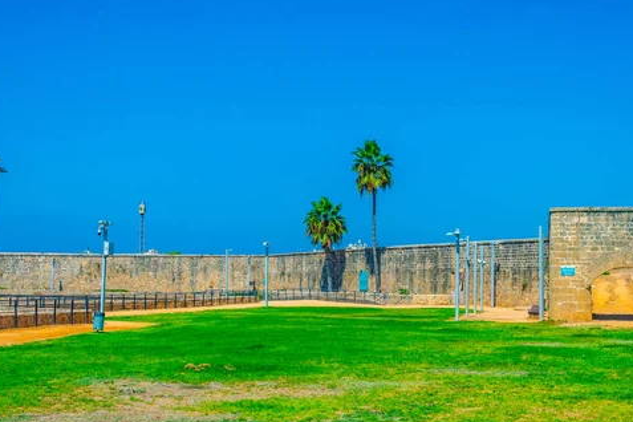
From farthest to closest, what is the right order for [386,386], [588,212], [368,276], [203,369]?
1. [368,276]
2. [588,212]
3. [203,369]
4. [386,386]

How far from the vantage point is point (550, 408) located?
11944 millimetres

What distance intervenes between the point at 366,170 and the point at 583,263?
37.9 metres

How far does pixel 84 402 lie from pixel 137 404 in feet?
2.56

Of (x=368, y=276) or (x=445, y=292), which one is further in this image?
(x=368, y=276)

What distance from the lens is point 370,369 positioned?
1687cm

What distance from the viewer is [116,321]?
35.4 m

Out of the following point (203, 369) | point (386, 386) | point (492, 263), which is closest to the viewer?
point (386, 386)

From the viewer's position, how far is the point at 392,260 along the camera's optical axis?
6751 centimetres

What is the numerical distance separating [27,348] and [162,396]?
9593 mm

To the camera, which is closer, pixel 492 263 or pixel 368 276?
pixel 492 263

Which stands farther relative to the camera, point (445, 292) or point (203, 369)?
point (445, 292)

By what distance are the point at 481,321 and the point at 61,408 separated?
24431 millimetres

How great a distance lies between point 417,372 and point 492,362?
2432mm

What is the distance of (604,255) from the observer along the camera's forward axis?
33.8 metres

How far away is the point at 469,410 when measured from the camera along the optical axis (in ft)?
38.6

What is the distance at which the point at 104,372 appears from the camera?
54.4 ft

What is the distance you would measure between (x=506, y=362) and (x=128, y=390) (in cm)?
799

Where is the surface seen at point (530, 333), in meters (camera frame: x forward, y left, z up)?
(27.32, -6.64, -3.81)

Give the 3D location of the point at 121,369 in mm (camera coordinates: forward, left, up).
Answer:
(17073, 3791, -3083)

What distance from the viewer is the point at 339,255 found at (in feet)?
246

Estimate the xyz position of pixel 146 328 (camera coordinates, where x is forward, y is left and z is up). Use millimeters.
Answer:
(30432, 5879, -4067)

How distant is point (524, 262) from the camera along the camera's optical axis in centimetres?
5097
